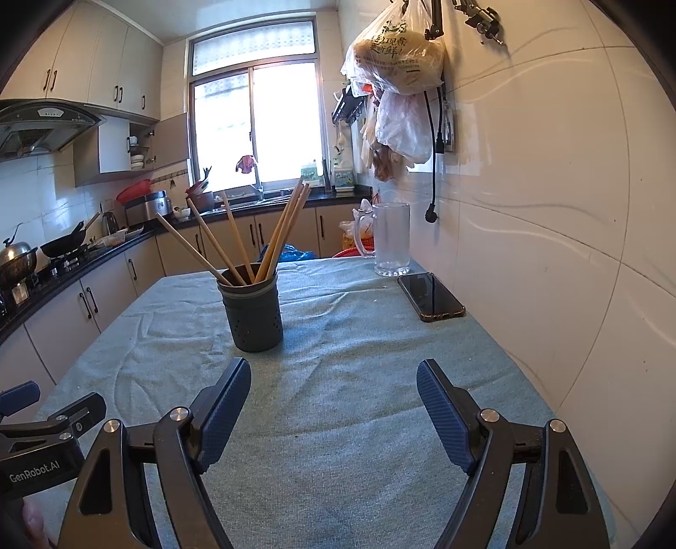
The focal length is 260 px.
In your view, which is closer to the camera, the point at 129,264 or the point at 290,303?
the point at 290,303

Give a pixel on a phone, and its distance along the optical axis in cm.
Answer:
(431, 295), 43.8 cm

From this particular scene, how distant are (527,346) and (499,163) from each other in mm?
361

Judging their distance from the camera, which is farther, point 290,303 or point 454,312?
point 290,303

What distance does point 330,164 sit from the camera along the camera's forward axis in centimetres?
181.6

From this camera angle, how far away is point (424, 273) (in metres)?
0.52

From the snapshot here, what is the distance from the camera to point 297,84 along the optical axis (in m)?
1.64

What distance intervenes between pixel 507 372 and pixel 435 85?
656mm

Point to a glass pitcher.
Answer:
(393,238)

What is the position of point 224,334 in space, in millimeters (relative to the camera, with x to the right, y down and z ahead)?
(-170, 66, 378)

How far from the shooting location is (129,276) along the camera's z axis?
113.4 cm

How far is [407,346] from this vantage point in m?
0.33

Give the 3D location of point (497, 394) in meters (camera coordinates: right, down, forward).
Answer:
(0.182, 0.114, 0.231)

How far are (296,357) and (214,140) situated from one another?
220.7 centimetres

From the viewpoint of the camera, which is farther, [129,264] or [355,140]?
[355,140]

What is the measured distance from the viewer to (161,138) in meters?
1.55

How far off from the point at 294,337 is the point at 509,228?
0.44 metres

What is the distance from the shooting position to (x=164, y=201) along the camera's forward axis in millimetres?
1429

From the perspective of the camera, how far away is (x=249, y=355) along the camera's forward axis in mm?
335
